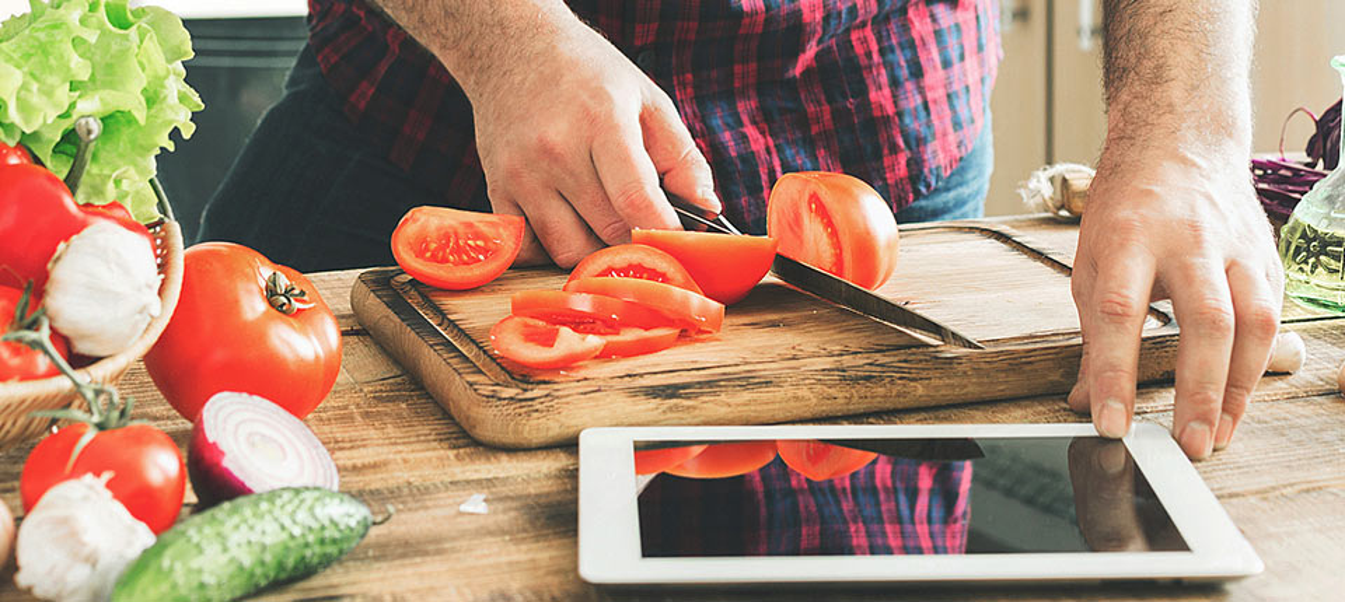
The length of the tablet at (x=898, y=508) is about 238 mm.
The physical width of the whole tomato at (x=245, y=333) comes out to 75 mm.
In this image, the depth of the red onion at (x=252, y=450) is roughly 701 mm.
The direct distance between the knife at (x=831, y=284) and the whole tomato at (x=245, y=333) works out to 290 mm.
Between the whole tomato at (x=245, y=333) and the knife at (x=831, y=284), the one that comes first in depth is the whole tomato.
